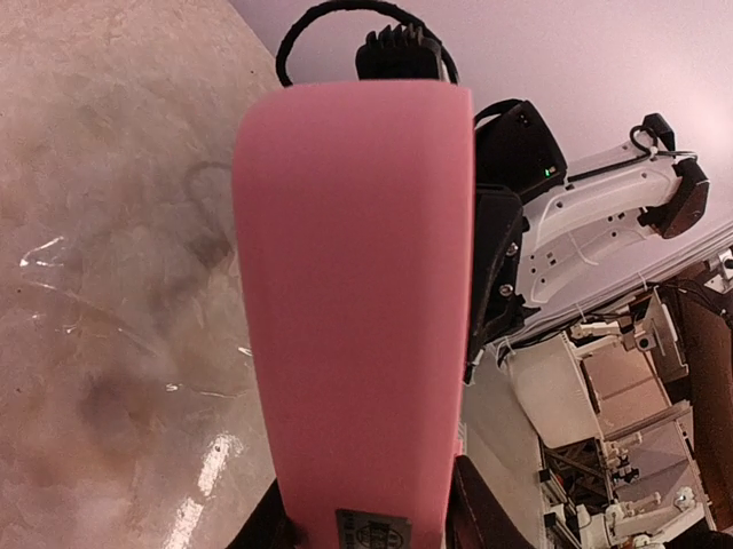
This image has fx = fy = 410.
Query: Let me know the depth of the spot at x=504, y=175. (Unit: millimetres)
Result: Its depth is about 257 millimetres.
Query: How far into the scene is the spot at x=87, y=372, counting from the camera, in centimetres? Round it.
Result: The depth is 16 centimetres.
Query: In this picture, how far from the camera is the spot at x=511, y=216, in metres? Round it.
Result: About 0.17 metres.
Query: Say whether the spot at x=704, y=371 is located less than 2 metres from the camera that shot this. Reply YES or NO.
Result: NO
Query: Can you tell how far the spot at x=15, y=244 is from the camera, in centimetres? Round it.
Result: That's 15 centimetres.
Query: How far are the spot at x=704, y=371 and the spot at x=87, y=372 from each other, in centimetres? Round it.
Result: Just about 521 centimetres.
